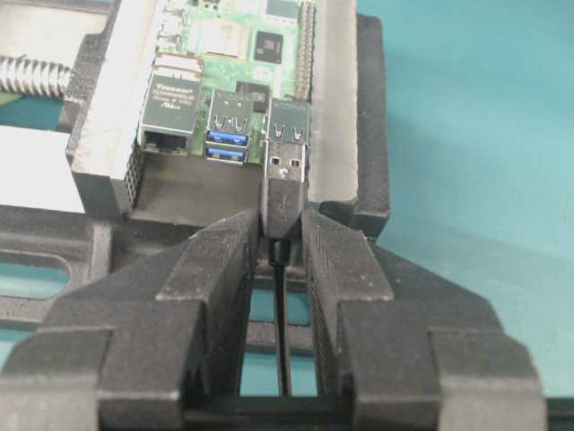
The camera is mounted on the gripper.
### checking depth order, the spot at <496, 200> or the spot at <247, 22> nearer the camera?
the spot at <247, 22>

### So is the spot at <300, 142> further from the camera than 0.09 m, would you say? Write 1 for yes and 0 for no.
1

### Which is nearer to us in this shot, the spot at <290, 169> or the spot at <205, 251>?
the spot at <205, 251>

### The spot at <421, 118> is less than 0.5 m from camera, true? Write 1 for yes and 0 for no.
1

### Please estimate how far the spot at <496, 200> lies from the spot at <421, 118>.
about 0.05 m

